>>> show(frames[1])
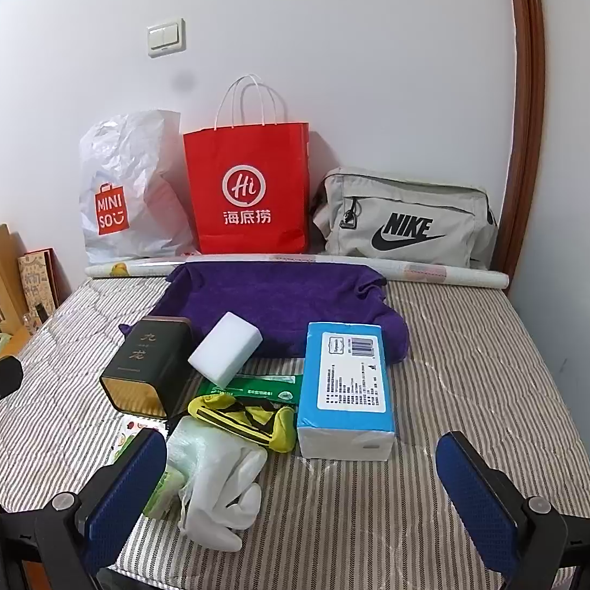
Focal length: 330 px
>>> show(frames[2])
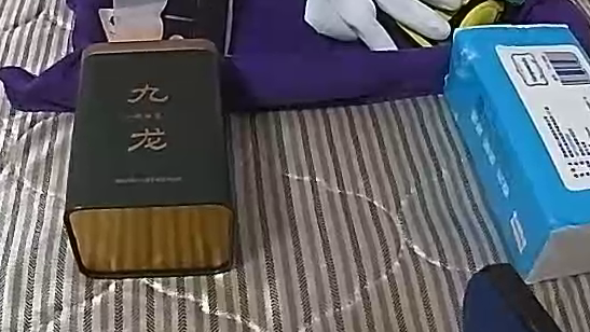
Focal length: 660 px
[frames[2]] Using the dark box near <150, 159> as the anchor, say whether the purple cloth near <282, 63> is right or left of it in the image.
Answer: right
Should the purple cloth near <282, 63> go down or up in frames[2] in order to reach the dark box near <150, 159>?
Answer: down
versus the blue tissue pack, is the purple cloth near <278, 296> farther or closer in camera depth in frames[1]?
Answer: farther
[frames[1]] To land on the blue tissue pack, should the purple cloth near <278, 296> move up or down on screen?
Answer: down
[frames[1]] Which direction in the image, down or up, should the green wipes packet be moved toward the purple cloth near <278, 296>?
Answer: up
